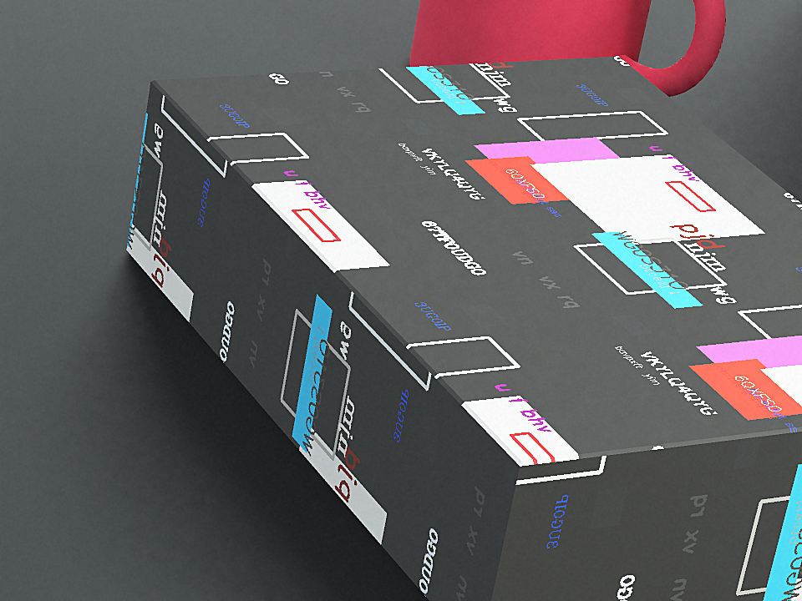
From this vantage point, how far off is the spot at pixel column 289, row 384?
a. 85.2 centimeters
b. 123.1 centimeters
a

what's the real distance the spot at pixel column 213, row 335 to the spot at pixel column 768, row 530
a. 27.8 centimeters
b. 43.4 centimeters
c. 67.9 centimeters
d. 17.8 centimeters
d

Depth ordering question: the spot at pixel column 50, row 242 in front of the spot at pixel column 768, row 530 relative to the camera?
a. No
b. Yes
a

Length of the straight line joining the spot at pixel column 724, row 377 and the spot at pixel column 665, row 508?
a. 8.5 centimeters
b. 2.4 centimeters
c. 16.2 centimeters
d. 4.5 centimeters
d

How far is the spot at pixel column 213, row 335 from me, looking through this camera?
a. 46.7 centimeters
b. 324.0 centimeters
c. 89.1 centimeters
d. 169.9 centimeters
c

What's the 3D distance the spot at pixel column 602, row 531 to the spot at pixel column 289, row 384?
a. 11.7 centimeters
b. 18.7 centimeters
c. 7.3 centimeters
a

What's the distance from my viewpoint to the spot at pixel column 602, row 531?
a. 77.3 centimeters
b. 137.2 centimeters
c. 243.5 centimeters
a

